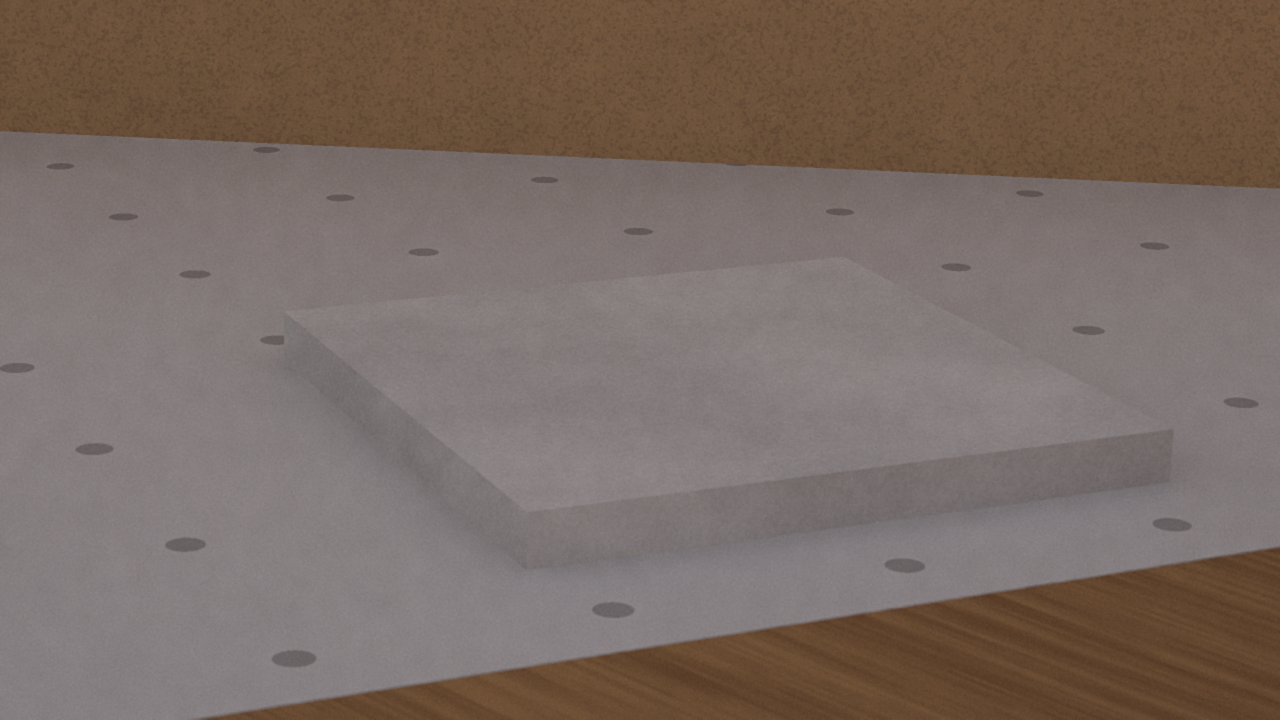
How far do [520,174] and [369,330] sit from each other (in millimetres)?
135

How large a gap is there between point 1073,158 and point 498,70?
11.3cm

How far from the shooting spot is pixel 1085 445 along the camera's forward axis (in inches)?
16.77

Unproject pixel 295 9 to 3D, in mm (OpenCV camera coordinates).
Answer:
(-67, -68, 609)

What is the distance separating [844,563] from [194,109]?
0.26 m

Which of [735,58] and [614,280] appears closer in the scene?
[614,280]

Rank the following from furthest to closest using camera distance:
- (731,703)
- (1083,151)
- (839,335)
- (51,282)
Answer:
(1083,151) > (51,282) > (839,335) > (731,703)

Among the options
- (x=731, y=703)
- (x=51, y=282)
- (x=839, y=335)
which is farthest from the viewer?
(x=51, y=282)

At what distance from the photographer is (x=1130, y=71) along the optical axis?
598 mm

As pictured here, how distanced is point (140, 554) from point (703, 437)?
78 mm

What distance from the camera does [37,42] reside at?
0.62m

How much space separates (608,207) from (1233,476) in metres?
0.17

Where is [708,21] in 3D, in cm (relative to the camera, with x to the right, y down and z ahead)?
(1.3, -6.5, 60.3)

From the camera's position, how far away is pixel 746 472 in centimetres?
40.9

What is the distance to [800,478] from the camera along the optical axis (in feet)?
1.34

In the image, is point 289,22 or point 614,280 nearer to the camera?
point 614,280

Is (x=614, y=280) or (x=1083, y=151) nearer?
(x=614, y=280)

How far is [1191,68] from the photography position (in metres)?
0.60

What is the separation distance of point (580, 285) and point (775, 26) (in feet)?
0.41

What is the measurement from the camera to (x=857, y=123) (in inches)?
23.85

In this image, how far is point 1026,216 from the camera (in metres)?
0.58

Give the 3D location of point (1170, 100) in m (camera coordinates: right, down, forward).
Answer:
(0.101, -0.050, 0.599)

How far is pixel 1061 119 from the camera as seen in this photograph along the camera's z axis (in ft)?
1.98
